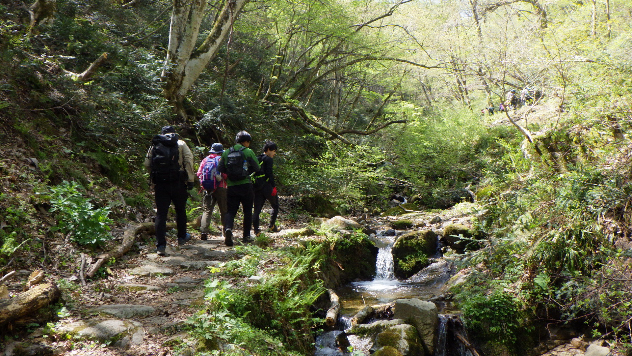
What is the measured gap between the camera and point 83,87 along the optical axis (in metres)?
7.67

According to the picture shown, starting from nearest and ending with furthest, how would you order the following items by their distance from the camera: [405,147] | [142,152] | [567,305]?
1. [567,305]
2. [142,152]
3. [405,147]

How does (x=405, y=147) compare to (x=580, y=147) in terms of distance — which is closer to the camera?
(x=580, y=147)

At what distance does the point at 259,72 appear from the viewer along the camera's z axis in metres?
18.2

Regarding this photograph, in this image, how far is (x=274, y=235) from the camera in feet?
24.1

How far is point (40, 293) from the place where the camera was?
313cm

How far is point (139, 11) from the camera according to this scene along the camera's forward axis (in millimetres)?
13609

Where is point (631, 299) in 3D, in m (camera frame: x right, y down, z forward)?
(4.02, 1.54, 4.57)

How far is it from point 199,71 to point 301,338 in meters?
8.47

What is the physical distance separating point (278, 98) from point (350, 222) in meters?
8.07

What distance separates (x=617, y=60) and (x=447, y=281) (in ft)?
19.4

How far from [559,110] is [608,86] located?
0.93 meters

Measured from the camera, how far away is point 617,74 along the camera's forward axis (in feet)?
24.5

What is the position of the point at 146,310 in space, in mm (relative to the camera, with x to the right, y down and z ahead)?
(-1723, 1348, 3646)

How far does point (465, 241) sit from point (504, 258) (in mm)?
2359

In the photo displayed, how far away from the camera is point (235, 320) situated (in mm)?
3449

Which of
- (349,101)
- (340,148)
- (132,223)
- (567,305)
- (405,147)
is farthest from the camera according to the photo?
(349,101)

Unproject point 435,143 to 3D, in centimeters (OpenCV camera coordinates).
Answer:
(615, -175, 1838)

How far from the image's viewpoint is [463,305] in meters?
5.83

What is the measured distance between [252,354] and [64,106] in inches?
281

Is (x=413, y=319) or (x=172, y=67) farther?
(x=172, y=67)

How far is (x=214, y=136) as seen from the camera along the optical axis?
11.9 meters

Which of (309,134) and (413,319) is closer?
(413,319)
